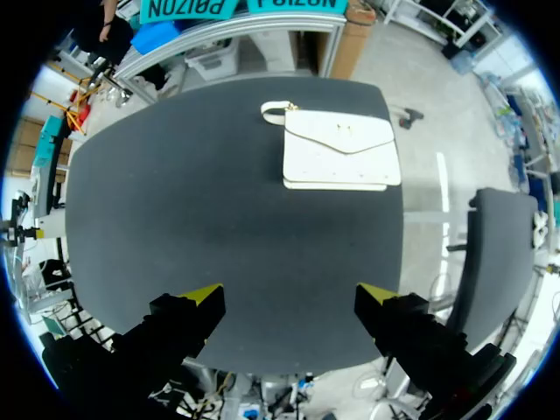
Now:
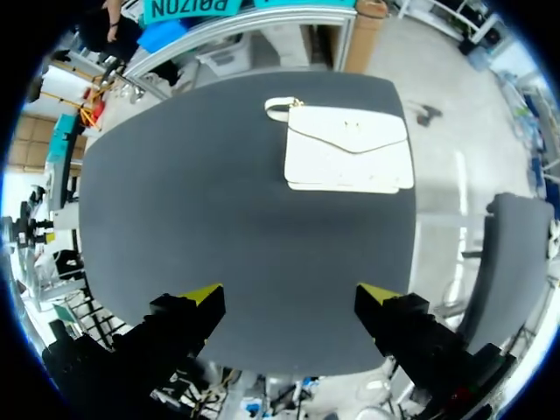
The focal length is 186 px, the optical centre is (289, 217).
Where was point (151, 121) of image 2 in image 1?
[143, 122]
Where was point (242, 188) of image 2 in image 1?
[238, 189]
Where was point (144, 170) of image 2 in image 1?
[136, 172]
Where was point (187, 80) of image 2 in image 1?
[174, 84]
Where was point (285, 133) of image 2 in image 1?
[282, 135]
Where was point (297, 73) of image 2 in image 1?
[285, 78]
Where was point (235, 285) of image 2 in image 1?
[234, 286]
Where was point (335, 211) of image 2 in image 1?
[328, 208]
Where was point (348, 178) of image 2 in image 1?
[342, 176]
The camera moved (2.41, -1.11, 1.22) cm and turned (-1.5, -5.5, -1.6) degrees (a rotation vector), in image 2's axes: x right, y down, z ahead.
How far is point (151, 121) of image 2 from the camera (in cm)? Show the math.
Match in image 1: (143, 122)
Lens distortion: too large to triangulate
Depth by eye ≈ 34.6 cm
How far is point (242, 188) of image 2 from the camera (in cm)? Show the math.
Match in image 1: (238, 189)
Lens distortion: small
With the camera's turn undone = (238, 189) rotated by (1.5, 5.5, 1.6) degrees = (257, 183)
Shift in x = 257 − 242 = 15 px
Pixels from centre = 257 − 289 = -32 px
Depth = (focal length × move right − pixels from centre × move ahead) ÷ shift = (186 × 2.41 − (-32) × 1.22) ÷ 15 = (448.26 − (-39.04)) ÷ 15 = 487.3 ÷ 15 = 32.5 cm
